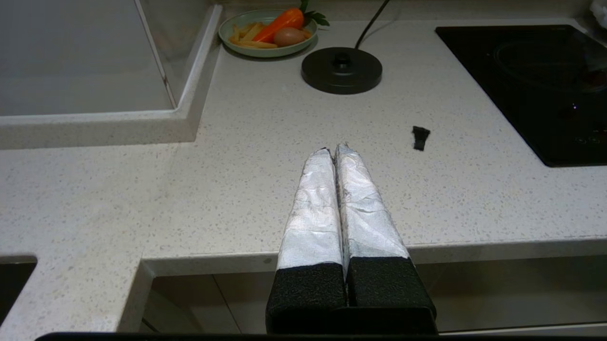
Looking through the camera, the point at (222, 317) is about 0.48 meters away.
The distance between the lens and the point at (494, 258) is 0.34 meters.
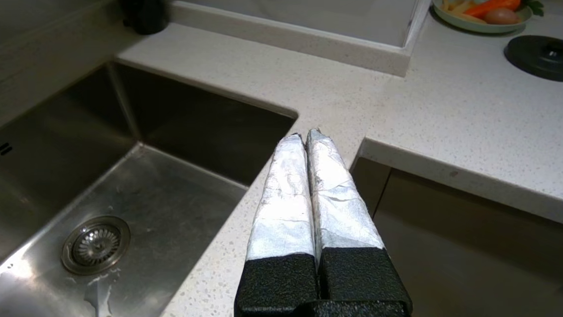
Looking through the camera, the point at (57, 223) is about 0.59 meters away.
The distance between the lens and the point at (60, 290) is 0.51 meters.
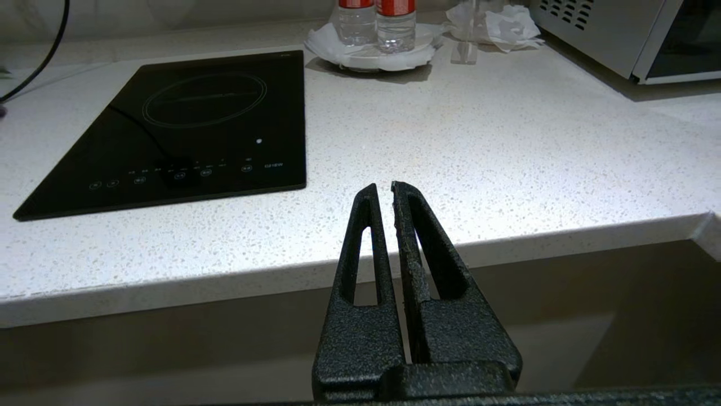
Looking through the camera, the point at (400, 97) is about 0.55 meters away.
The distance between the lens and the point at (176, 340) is 0.41 meters.
